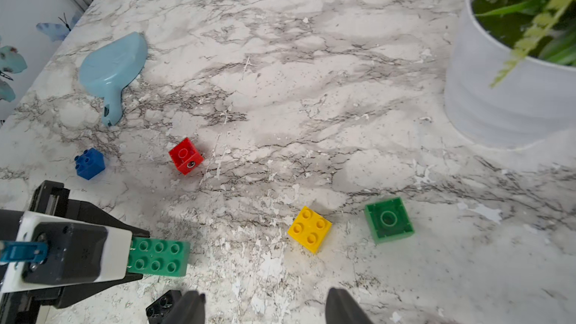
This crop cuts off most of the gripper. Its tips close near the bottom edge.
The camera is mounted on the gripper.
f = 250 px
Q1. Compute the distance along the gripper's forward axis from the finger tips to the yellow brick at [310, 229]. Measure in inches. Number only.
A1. 5.1

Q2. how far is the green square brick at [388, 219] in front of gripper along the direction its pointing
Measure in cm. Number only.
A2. 12.5

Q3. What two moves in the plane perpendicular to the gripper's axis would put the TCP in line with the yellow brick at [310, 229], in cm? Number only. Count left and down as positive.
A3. [-4.9, 7.5]

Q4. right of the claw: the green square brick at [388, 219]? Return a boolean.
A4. true

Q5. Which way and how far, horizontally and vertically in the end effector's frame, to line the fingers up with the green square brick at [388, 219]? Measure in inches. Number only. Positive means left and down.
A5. [-4.6, 2.3]

